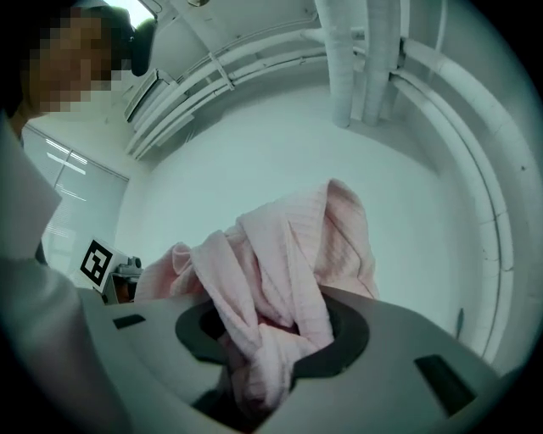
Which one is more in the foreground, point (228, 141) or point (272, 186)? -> Point (272, 186)
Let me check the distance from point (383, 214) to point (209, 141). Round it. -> 148 cm
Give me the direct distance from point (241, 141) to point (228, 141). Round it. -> 16 cm
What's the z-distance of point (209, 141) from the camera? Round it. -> 111 cm
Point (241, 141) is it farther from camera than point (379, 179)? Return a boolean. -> True
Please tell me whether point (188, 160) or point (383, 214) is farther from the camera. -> Point (188, 160)
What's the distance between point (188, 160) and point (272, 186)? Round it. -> 108 cm
